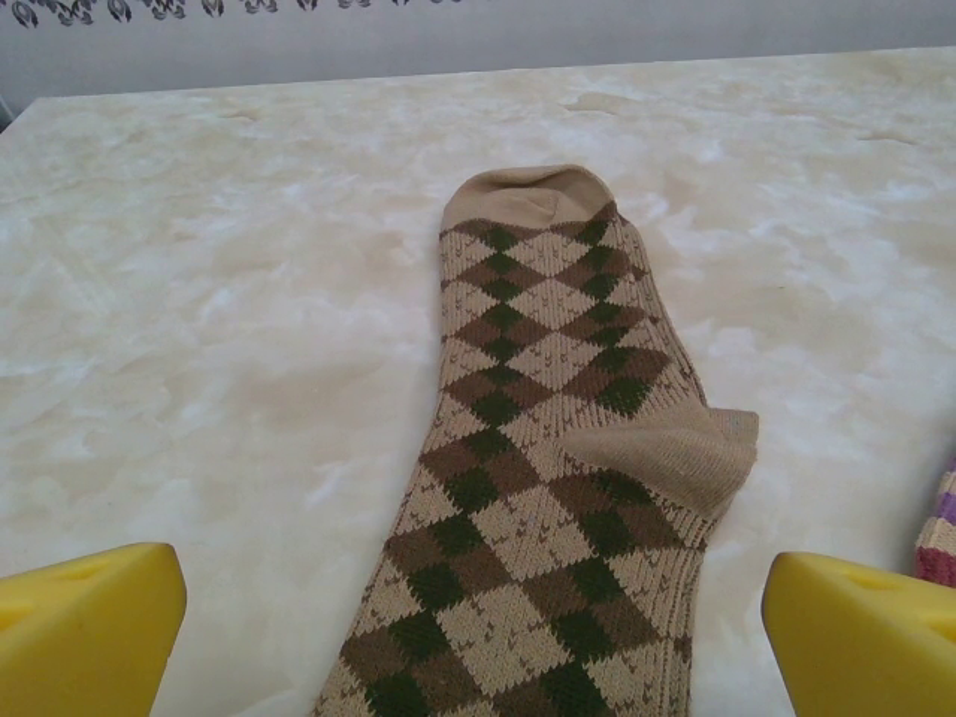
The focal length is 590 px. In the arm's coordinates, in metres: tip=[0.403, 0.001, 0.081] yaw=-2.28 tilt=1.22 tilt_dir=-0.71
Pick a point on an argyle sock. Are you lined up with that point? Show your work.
Argyle sock: at (532, 586)
Spot straight below the gripper: (474, 687)
Error right in the image ≈ 0.015 m
Error up in the image ≈ 0.024 m
Image right, in the arm's axes = (cos(yaw), sin(yaw)) = (cos(-2.28), sin(-2.28)) = (-0.651, -0.759)
Image up, in the arm's axes = (-sin(yaw), cos(yaw)) = (0.759, -0.651)
Move = error right × image right + error up × image up = 0.015 × (-0.651, -0.759) + 0.024 × (0.759, -0.651) = (0.008, -0.027) m
New position = tip + move = (0.403, 0.001) + (0.008, -0.027) = (0.411, -0.026) m
Length of the move = √(0.008² + (-0.027)²) = 0.028 m
Lined up (within 0.02 m)? 0.028 ≥ 0.02, so no
